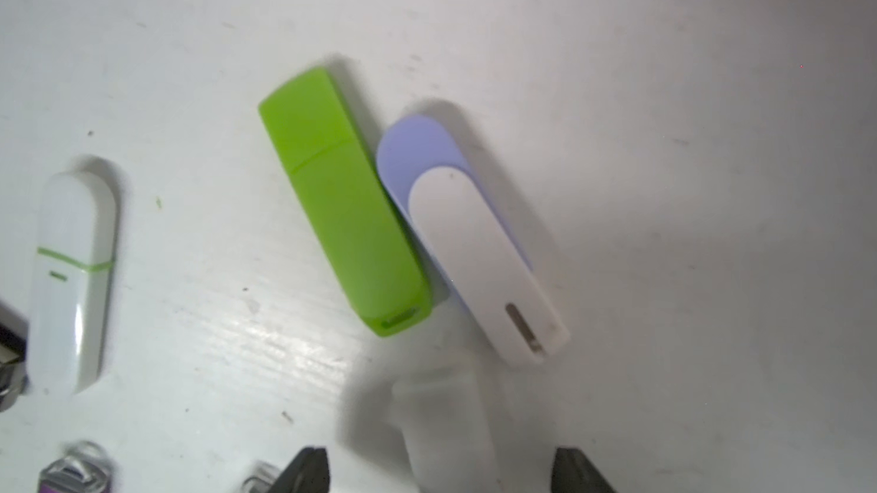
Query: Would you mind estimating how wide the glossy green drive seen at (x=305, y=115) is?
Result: 0.018 m
